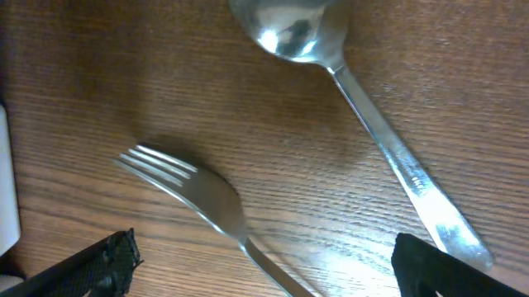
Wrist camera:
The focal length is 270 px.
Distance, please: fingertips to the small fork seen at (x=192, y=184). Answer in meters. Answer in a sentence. The Euclidean distance from the gripper fingertips to the small fork seen at (x=192, y=184) is 0.051 meters.
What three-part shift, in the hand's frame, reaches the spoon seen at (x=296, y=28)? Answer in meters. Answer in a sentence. To touch the spoon seen at (x=296, y=28), the robot must shift its gripper 0.014 meters right, 0.070 meters up and 0.052 meters forward.
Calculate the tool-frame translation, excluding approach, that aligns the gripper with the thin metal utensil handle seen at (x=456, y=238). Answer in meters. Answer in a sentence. To center the thin metal utensil handle seen at (x=456, y=238) on the tool axis, the gripper moves 0.094 meters right and 0.023 meters down.
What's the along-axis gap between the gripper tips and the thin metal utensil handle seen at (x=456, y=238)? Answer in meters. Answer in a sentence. Ignoring sideways offset, the thin metal utensil handle seen at (x=456, y=238) is ahead of the fingertips along the gripper's axis by 0.027 meters.
